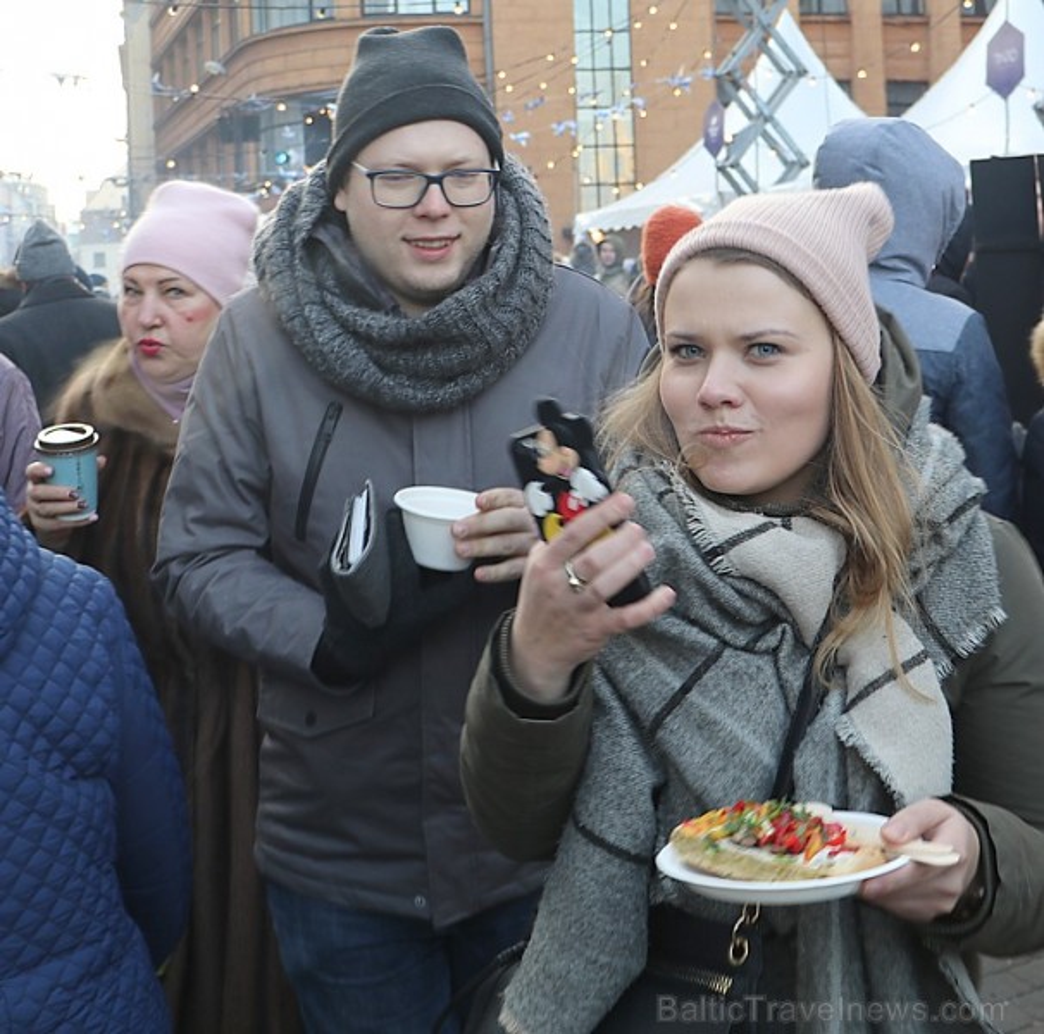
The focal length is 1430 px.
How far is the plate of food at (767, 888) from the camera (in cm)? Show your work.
Edge pixels: (659, 874), (887, 819)
True span ≈ 25.7 cm
Apparent span = √((887 - 659)² + (874 - 819)²) = 235 px
Depth = focal length · true span / apparent span = 1430 · 25.7 / 235 = 156.4 cm
